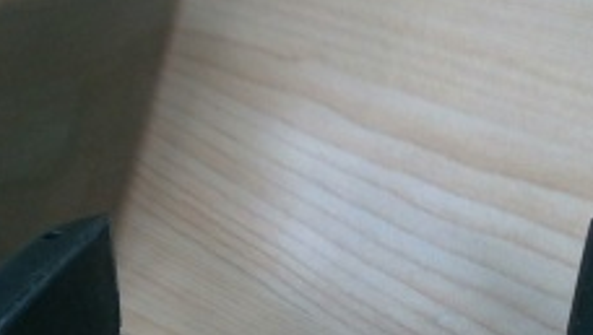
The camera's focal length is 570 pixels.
what depth is the spot at (544, 144) at
Tell me briefly.
Answer:
Estimated at 17.9 centimeters.
what depth is the spot at (279, 305) at
Tell me briefly.
Answer:
Estimated at 16.2 centimeters.
what depth is the spot at (505, 141) at
Tell me briefly.
Answer:
Estimated at 18.2 centimeters.
what depth is the spot at (477, 289) at
Tell me briefly.
Answer:
Estimated at 15.4 centimeters.
what depth is the spot at (191, 133) at
Tell me briefly.
Answer:
Estimated at 21.2 centimeters.
what depth is the spot at (446, 6) at
Tell me briefly.
Answer:
Estimated at 22.6 centimeters.
What is the distance between the camera and the spot at (459, 255)? Tell me briefly.
Answer:
Close to 16.1 centimeters.
